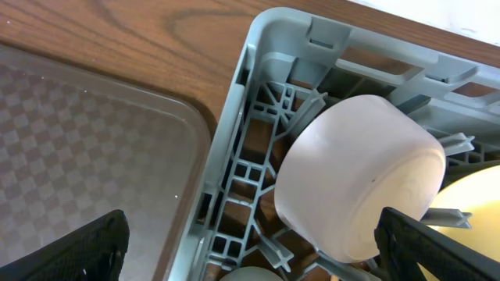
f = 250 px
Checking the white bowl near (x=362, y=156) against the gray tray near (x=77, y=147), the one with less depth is the white bowl.
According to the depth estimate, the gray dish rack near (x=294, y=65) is 22.6 centimetres from the camera.
